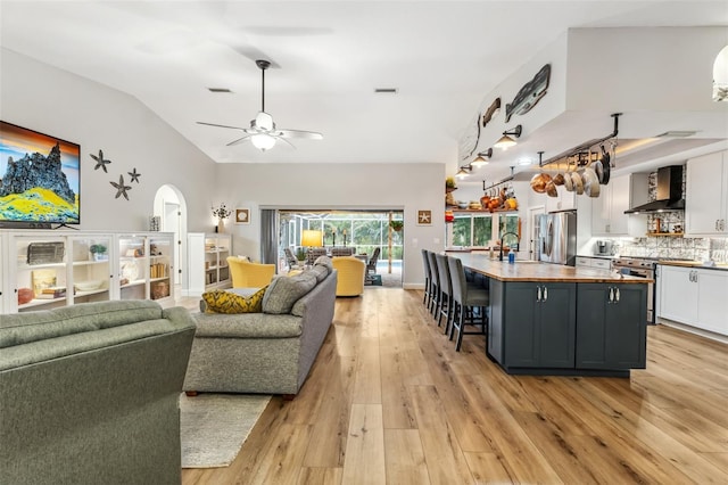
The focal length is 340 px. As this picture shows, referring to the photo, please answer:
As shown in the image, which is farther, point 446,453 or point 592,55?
point 592,55

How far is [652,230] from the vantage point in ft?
17.9

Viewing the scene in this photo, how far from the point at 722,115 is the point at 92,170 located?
6.95 m

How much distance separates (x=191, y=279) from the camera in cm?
699

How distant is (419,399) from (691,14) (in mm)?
3602

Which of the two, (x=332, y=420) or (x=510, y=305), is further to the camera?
(x=510, y=305)

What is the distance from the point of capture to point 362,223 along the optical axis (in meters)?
13.4

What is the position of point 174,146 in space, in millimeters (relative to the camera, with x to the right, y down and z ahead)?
(-3530, -1791, 6375)

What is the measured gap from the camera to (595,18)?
8.88 feet

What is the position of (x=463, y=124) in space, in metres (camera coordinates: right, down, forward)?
(1.70, -2.01, 5.85)

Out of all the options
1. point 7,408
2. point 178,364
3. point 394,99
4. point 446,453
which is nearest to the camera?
point 7,408

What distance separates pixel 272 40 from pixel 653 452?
4.22 metres

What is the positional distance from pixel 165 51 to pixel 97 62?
107 centimetres

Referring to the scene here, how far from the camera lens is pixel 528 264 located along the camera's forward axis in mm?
4477

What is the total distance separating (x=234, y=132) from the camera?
6.54 metres

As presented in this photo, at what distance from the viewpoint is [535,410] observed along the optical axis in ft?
7.88

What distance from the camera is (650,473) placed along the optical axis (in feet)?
5.86

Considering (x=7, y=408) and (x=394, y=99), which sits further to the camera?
(x=394, y=99)

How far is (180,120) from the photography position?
604 cm

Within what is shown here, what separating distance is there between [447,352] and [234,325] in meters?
2.16

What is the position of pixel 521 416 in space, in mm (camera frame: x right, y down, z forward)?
(1069, 1177, 2320)

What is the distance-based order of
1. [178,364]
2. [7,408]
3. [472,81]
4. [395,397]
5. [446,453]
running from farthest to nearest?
1. [472,81]
2. [395,397]
3. [446,453]
4. [178,364]
5. [7,408]

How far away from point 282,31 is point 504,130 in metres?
2.65
